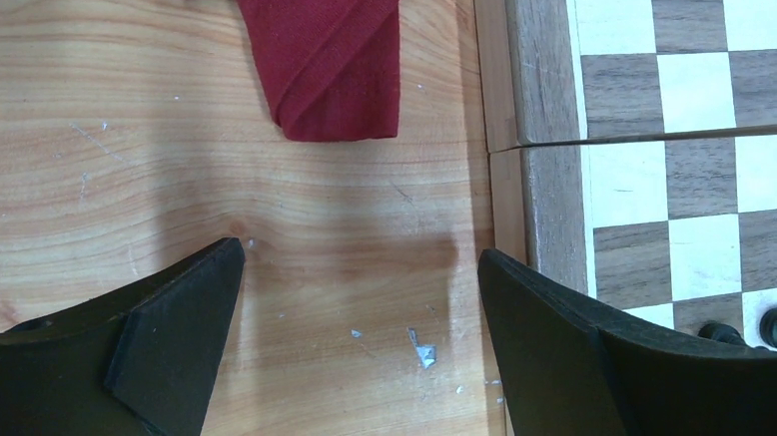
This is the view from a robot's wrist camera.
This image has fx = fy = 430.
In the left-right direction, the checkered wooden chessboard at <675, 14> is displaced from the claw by 11.2 centimeters to the right.
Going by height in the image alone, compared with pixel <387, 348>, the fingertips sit higher.
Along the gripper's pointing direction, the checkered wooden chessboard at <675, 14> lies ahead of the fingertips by 7.0 centimeters.
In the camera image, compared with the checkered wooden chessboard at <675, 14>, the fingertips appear lower.
